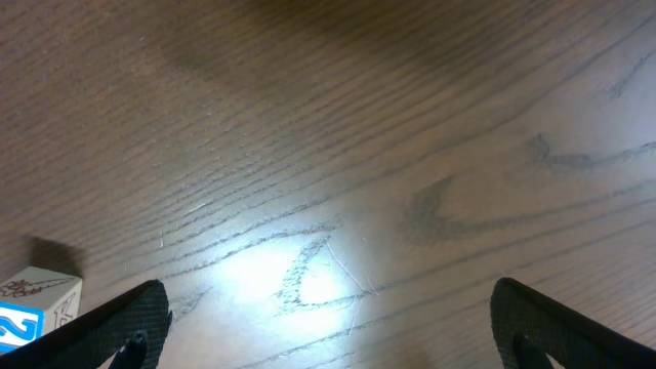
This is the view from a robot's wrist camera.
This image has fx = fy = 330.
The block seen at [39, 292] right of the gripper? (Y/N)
N.

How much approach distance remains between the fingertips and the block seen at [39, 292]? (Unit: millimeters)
Looks like 59 mm.

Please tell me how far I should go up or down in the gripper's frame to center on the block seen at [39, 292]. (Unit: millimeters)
The gripper should go 51 mm down.

